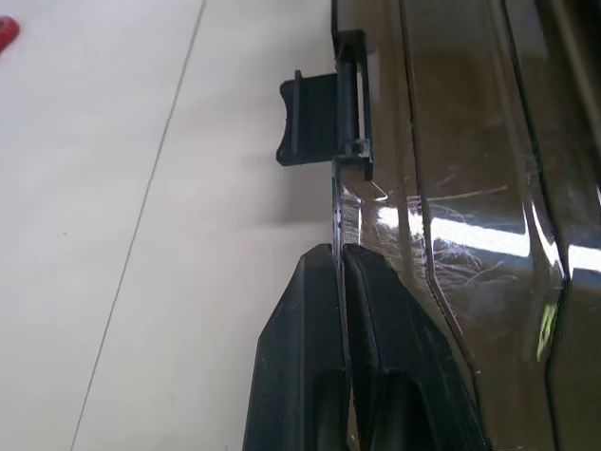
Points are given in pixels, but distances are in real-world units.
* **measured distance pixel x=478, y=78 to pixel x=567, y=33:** 28 millimeters
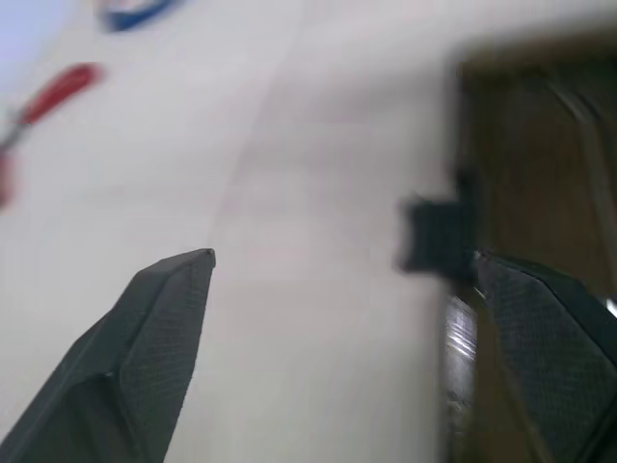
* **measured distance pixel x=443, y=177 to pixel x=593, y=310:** 104 millimeters
